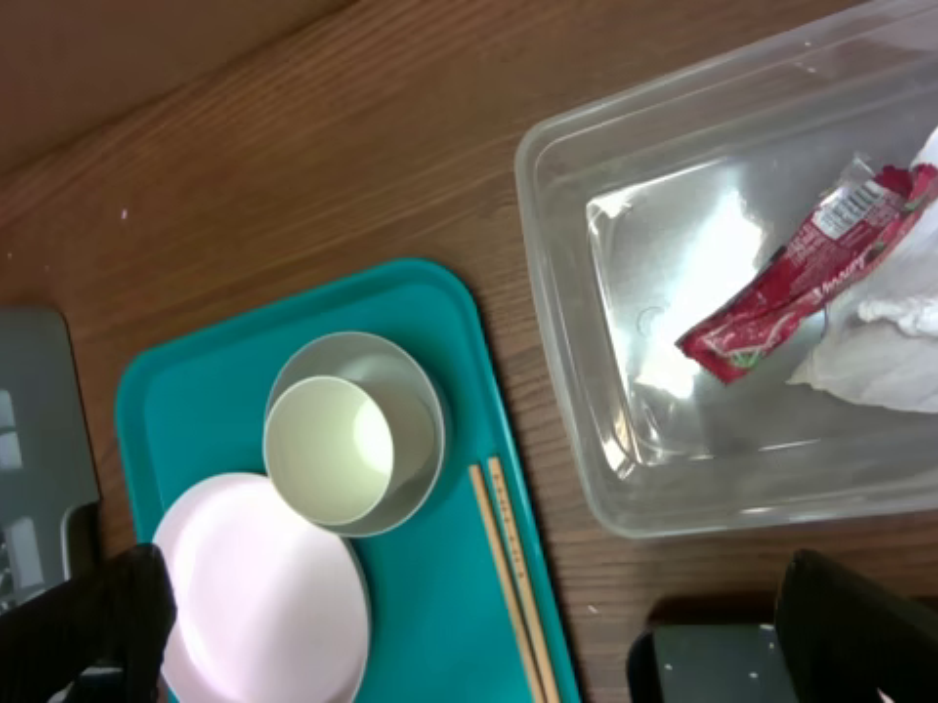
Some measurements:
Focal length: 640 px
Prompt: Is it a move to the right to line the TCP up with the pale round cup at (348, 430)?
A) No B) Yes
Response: A)

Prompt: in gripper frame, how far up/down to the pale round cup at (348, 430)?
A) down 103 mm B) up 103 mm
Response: A)

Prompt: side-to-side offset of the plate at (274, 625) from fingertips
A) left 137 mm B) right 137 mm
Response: A)

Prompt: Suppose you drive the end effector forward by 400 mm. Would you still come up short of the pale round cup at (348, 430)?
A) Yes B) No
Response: B)

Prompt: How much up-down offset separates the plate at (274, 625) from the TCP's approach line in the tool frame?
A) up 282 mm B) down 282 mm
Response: B)

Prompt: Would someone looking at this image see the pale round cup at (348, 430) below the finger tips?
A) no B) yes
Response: A)

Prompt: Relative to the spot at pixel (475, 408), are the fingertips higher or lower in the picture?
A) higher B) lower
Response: B)

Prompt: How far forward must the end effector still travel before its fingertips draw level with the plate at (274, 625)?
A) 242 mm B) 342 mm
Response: A)

